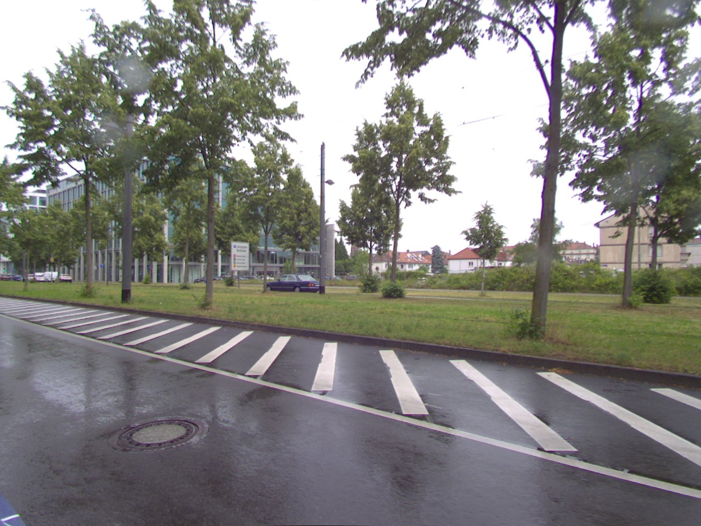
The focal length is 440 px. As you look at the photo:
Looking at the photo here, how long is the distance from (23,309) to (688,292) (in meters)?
41.1

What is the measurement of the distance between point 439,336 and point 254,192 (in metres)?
20.5

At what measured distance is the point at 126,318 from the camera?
13884mm

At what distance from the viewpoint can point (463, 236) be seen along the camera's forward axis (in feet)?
106

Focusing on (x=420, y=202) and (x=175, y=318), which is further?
(x=420, y=202)

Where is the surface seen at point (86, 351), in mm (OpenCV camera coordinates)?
(-12424, 4055, 19832)

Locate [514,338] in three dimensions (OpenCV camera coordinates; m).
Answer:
(3.35, 1.50, 9.22)

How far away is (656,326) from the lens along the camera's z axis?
11.0 meters

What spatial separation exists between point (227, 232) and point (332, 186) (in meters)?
26.6

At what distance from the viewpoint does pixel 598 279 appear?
120 ft

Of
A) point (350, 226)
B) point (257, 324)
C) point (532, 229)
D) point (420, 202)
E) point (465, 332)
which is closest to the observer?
point (465, 332)

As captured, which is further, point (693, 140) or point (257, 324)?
point (693, 140)

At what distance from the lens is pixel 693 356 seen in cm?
685

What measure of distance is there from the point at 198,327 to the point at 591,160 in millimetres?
15053

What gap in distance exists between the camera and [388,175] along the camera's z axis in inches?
900

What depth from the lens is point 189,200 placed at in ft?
110

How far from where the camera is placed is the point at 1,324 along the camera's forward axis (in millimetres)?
12352

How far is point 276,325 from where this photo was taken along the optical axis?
10301 millimetres

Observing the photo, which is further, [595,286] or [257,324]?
[595,286]

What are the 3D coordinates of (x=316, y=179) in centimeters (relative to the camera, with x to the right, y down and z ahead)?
(-208, -481, 2591)

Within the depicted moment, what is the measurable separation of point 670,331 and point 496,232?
73.2ft

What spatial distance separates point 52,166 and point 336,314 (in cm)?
1588

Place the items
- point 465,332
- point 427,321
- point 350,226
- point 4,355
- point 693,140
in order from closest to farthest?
point 4,355
point 465,332
point 427,321
point 693,140
point 350,226
